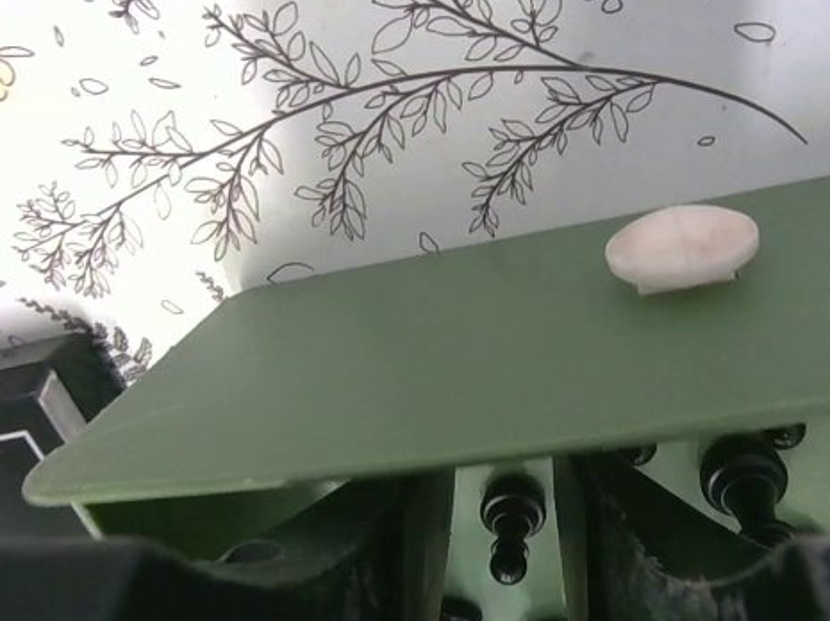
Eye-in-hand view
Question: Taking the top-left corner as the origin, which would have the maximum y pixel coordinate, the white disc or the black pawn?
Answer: the black pawn

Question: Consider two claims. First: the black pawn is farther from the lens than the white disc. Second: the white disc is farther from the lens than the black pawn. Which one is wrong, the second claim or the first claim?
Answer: the second claim

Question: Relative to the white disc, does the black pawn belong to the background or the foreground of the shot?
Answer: the background

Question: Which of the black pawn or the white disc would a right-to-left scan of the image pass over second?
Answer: the black pawn

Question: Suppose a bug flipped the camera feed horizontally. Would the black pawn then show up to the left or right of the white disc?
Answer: right

